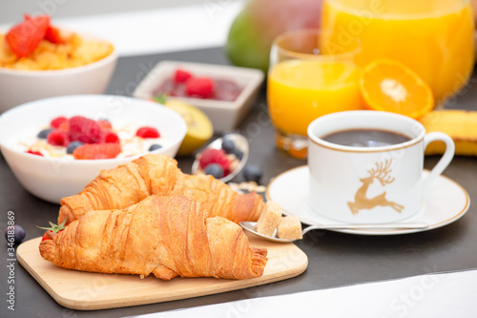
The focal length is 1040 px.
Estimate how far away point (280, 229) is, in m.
0.75
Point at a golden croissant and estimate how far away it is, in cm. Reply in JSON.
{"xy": [155, 242], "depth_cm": 70.5}
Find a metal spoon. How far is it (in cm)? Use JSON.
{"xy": [331, 226], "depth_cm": 76.2}
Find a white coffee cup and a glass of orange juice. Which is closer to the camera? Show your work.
White coffee cup: at (369, 168), depth ≈ 76.2 cm
Glass of orange juice: at (308, 85), depth ≈ 92.8 cm
Compare the depths: 76.2 < 92.8
Closer to the camera: white coffee cup
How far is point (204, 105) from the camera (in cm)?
98.7
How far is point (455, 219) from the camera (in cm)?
77.2
